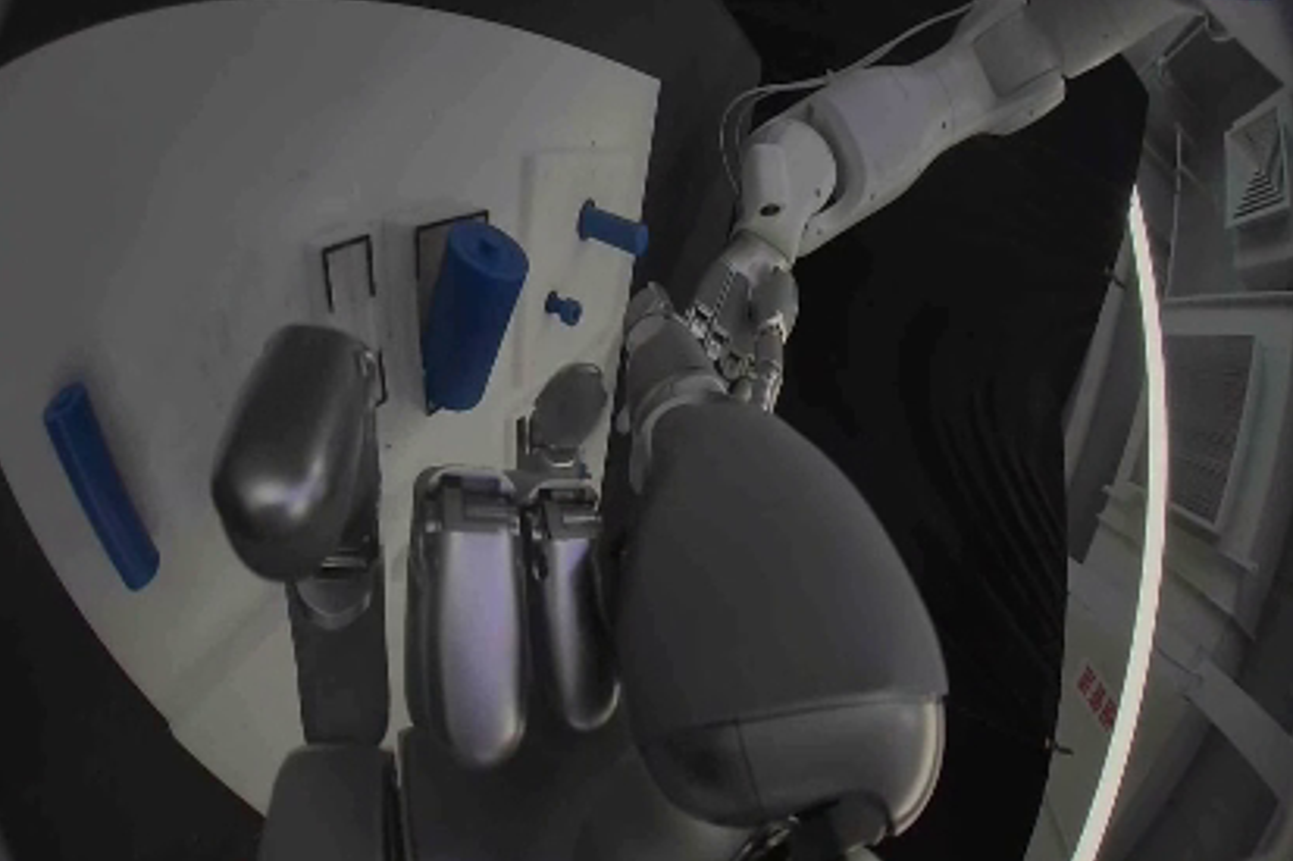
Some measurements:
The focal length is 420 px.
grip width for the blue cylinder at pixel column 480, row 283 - 1.2 inches
